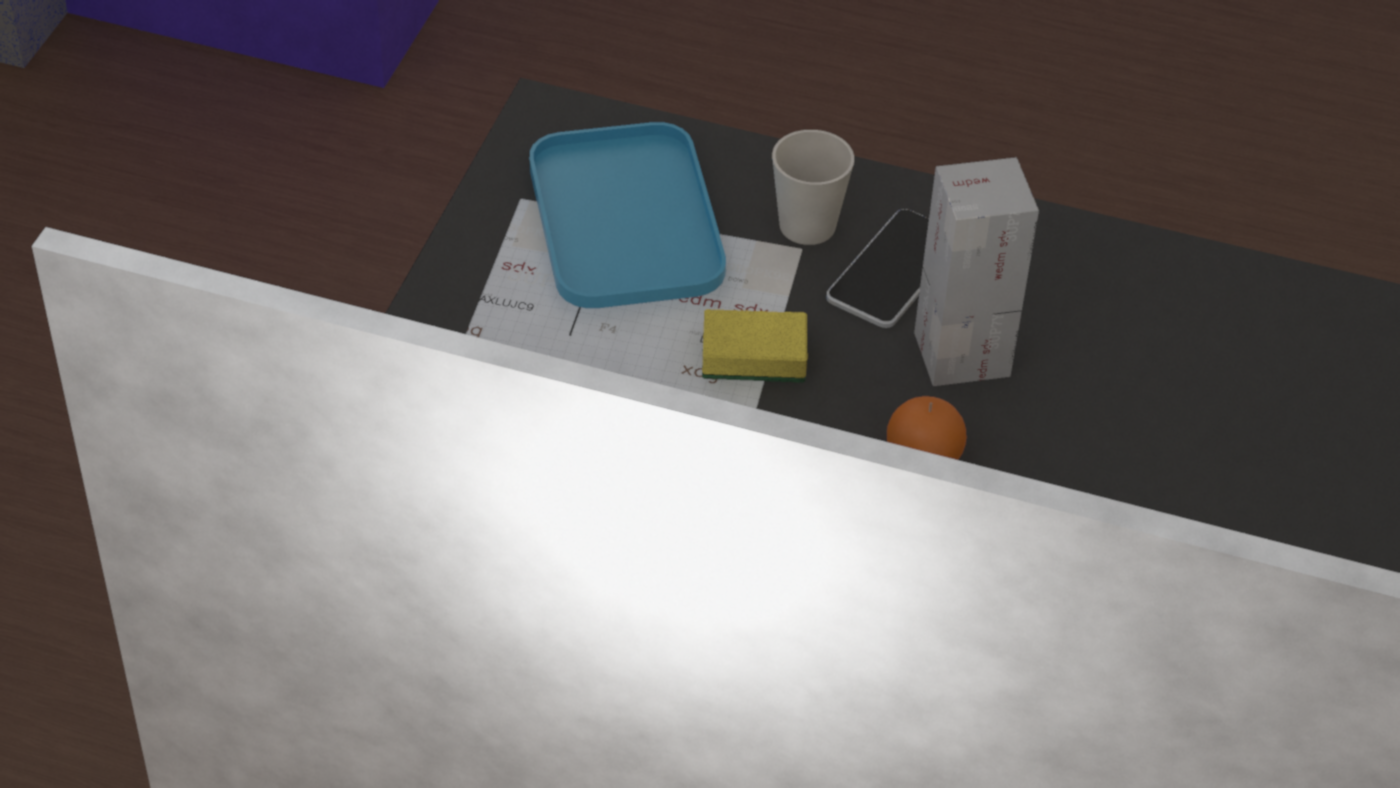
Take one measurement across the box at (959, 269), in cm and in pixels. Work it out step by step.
Actual size ≈ 10.0 cm
Edges: (923, 265), (1026, 278)
Size in the image = √((1026 - 923)² + (278 - 265)²) = 104 px
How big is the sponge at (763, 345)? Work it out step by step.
Actual size ≈ 9.8 cm
Edges: (703, 343), (806, 347)
Size in the image = √((806 - 703)² + (347 - 343)²) = 103 px
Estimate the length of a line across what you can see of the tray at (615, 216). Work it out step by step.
Actual size ≈ 17.5 cm
Edges: (544, 233), (708, 196)
Size in the image = √((708 - 544)² + (233 - 196)²) = 168 px
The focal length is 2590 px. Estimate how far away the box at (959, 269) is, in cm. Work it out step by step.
Depth = focal length · actual size / size in the image = 2590 · 10.0 / 104 = 249.0 cm
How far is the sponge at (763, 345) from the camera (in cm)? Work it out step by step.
Depth = focal length · actual size / size in the image = 2590 · 9.8 / 103 = 246.4 cm
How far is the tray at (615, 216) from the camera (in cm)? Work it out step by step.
Depth = focal length · actual size / size in the image = 2590 · 17.5 / 168 = 269.8 cm
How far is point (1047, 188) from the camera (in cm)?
360.9
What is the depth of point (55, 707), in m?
2.961
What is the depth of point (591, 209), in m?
2.625
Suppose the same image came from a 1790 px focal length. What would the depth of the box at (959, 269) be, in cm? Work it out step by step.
Depth = focal length · actual size / size in the image = 1790 · 10.0 / 104 = 172.1 cm
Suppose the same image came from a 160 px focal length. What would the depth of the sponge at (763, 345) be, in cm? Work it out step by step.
Depth = focal length · actual size / size in the image = 160 · 9.8 / 103 = 15.2 cm
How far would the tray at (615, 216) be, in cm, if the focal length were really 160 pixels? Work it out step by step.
Depth = focal length · actual size / size in the image = 160 · 17.5 / 168 = 16.7 cm
